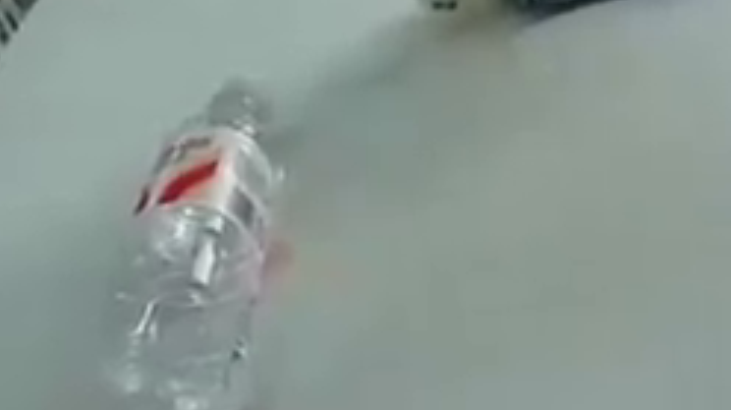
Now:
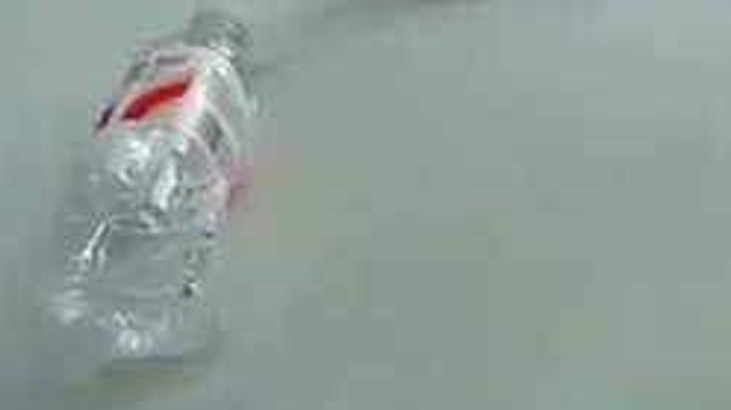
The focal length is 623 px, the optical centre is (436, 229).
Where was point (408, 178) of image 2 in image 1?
[430, 228]
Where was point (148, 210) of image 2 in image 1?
[193, 286]
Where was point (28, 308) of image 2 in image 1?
[86, 383]
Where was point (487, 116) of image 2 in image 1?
[499, 160]
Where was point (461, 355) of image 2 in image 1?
[493, 388]
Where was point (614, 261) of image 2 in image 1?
[629, 284]
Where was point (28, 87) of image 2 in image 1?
[62, 173]
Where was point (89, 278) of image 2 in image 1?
[143, 351]
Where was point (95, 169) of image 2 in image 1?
[140, 251]
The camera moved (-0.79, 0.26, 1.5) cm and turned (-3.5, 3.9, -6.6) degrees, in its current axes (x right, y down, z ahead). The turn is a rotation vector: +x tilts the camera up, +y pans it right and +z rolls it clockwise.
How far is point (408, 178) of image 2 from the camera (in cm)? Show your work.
Same point in image 1: (430, 228)
Lens distortion: small
Corrected for the turn = (430, 228) rotated by (3.5, -3.9, 6.6) degrees = (390, 187)
Disparity in x = 390 - 408 = -18 px
Pixels from centre = 390 - 436 = -46 px
Depth = (focal length × move right - pixels from centre × move ahead) / disparity = (623 × (-0.79) - (-46) × 1.5) / (-18) = (-492.17 - (-69)) / (-18) = -423.17 / (-18) = 23.5 cm
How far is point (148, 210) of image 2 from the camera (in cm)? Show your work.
Same point in image 1: (193, 286)
Lens distortion: too large to triangulate
Estimated depth ≈ 19.0 cm
